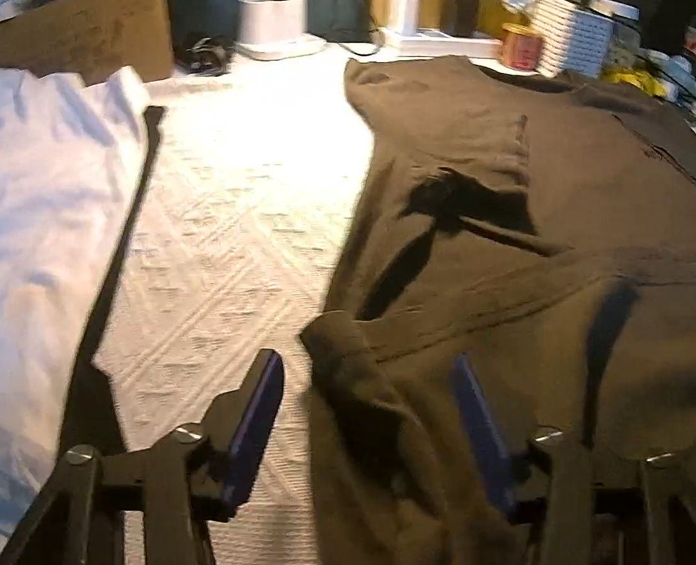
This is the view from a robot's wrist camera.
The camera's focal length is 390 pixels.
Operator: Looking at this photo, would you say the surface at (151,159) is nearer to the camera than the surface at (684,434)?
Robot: No
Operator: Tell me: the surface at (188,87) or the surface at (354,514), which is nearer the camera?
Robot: surface at (354,514)
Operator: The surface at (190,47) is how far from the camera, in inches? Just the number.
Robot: 15.9
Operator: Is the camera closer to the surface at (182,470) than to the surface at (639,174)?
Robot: Yes
